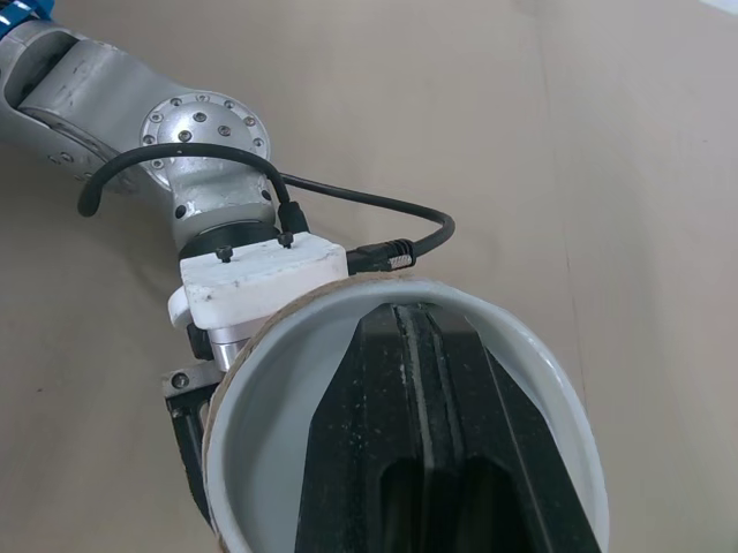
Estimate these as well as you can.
What's the camera's distance to point column 247, row 139 (centimeters)?
20.0
Which of point column 363, row 342 and point column 611, row 274 is at the front, depth-wise?
point column 363, row 342
How far does point column 572, row 240 lie from the point of view of this shot (centimeters)?
31.0
Looking at this photo, what's the depth of point column 224, row 482 (centimeters)?
7.7
Next: point column 432, row 295 or point column 562, row 196, which is closer to the camera?
point column 432, row 295
